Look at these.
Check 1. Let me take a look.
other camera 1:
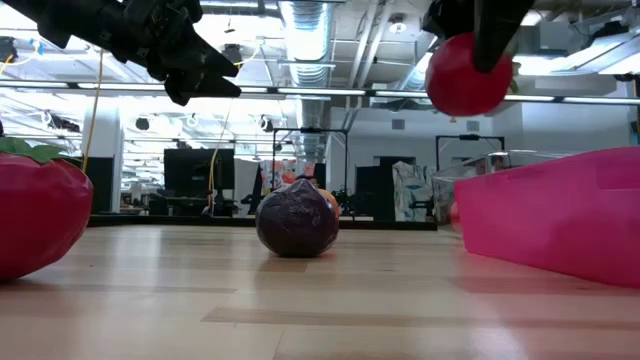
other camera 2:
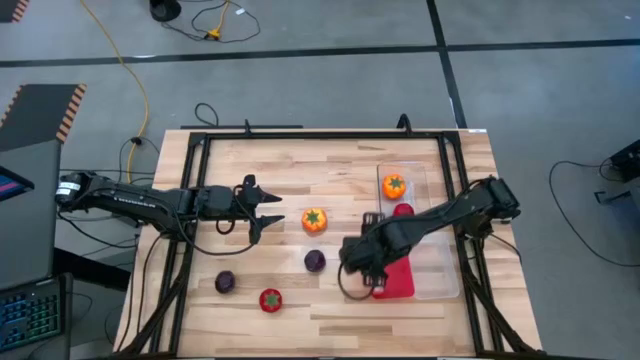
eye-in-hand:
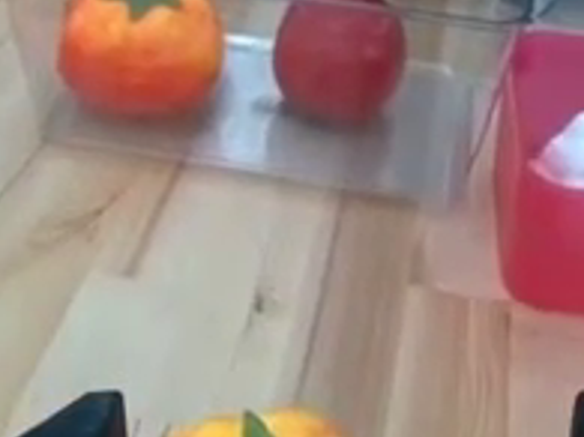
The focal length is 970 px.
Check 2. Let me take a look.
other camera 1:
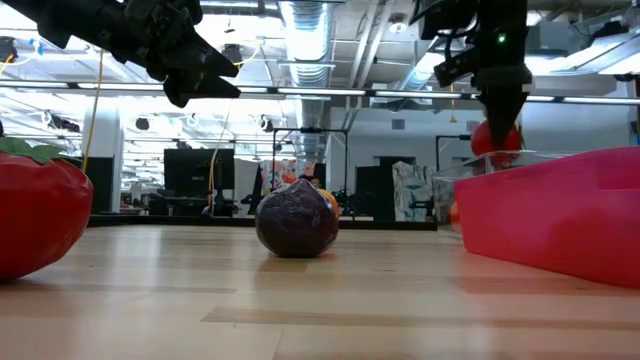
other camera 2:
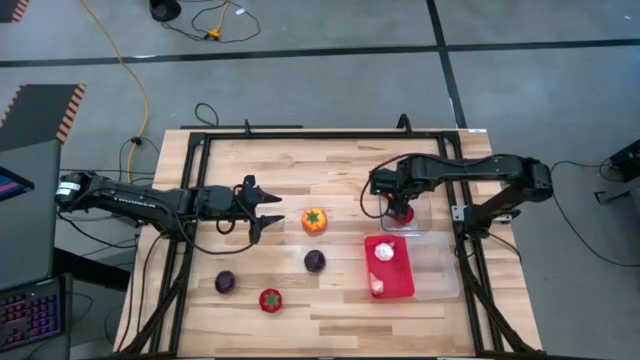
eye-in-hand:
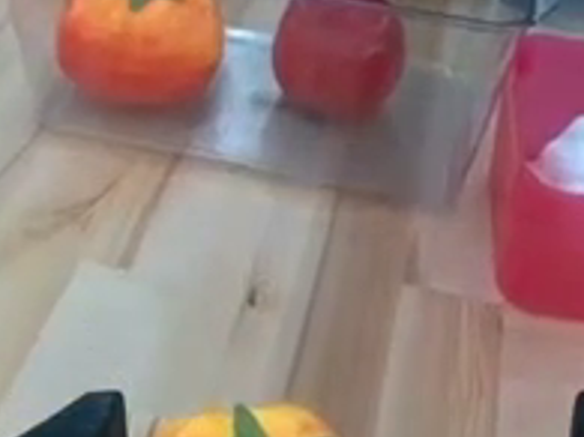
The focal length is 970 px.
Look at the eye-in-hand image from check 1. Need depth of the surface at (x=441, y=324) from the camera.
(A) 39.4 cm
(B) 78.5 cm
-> A
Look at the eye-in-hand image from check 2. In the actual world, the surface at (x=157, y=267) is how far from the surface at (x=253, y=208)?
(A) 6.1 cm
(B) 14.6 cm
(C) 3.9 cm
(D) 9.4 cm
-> A
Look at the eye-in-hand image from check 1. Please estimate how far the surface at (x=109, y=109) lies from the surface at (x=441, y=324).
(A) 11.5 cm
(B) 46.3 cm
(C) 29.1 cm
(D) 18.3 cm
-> D
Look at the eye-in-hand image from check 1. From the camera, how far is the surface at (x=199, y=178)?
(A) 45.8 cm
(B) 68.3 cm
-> A
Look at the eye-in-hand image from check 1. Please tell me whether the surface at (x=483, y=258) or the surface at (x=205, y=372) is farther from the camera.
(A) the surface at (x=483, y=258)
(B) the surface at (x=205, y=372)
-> A
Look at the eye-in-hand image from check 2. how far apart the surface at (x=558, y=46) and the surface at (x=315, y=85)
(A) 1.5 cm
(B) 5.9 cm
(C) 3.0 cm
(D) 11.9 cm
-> D
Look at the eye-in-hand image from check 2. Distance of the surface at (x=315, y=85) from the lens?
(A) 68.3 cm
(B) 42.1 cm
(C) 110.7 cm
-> B
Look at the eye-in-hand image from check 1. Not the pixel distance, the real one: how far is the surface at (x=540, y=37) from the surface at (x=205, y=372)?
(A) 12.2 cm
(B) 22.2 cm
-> B
